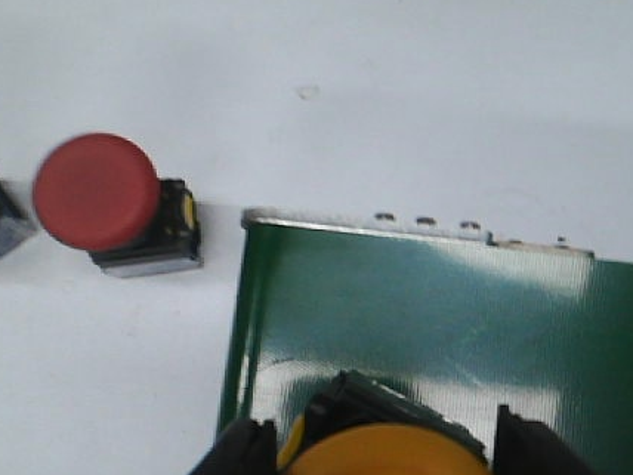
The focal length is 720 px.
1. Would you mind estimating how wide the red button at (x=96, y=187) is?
About 38 mm
